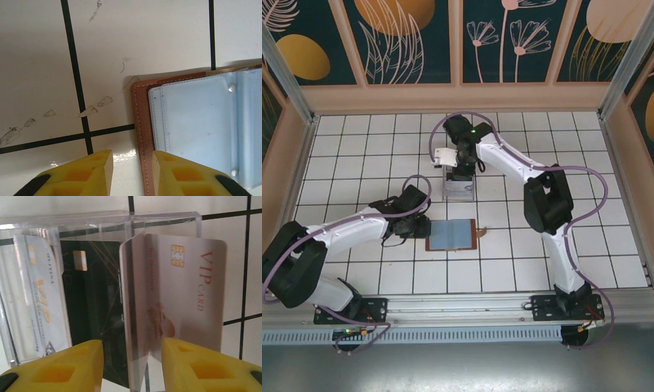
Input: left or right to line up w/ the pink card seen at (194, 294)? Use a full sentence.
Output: To bring the tool in line with the pink card seen at (194, 294), nudge it right.
